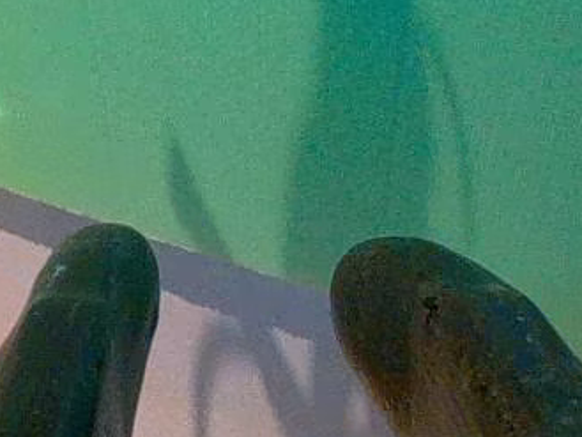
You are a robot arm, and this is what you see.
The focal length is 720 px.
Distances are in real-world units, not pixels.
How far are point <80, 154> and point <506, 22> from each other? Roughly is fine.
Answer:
19 cm.
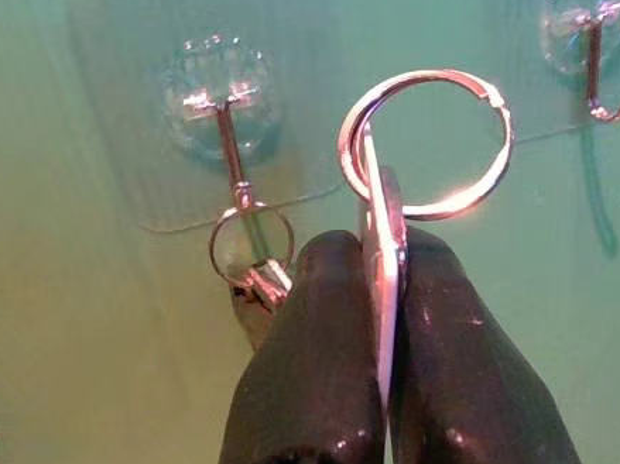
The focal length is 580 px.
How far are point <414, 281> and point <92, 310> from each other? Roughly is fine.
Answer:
10 cm.
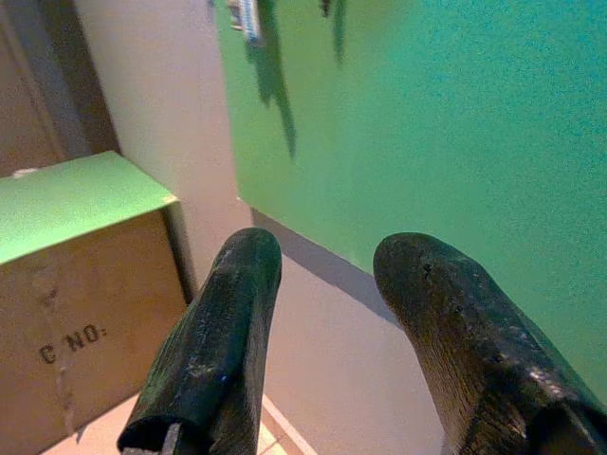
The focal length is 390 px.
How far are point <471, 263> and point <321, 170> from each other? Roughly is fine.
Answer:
29 cm.
